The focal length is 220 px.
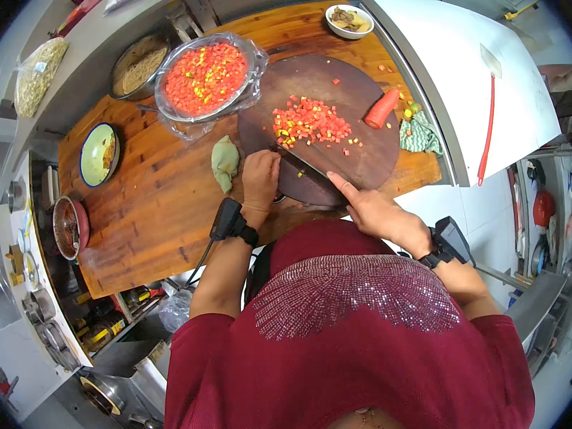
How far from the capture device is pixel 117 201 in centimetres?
48.5

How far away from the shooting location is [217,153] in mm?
437

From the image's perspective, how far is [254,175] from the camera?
0.380m

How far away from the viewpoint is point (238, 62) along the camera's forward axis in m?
0.385

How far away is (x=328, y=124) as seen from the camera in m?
0.402

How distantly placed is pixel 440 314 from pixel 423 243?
136 mm

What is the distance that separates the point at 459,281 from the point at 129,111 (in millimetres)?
842

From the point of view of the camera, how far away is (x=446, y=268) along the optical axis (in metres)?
0.246

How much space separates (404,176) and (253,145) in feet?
1.168

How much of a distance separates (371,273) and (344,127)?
0.313 meters

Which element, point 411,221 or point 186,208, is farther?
point 186,208

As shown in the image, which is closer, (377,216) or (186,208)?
(377,216)

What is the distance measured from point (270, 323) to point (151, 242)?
1.517 feet

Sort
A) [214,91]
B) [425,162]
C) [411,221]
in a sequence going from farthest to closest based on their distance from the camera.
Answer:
1. [425,162]
2. [214,91]
3. [411,221]

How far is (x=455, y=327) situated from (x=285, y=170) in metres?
0.390

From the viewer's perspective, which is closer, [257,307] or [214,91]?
[257,307]

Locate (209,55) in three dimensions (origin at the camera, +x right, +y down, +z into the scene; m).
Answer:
(-0.166, -0.349, 0.368)

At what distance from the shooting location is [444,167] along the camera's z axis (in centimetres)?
46.4

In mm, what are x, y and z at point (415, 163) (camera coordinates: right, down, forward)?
(317, -127, 464)

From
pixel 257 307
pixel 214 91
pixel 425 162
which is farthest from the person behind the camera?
pixel 425 162

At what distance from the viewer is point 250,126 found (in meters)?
0.427

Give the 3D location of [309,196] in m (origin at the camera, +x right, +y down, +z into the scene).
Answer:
(0.047, -0.036, 0.437)

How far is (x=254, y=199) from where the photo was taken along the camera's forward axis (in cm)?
39.0
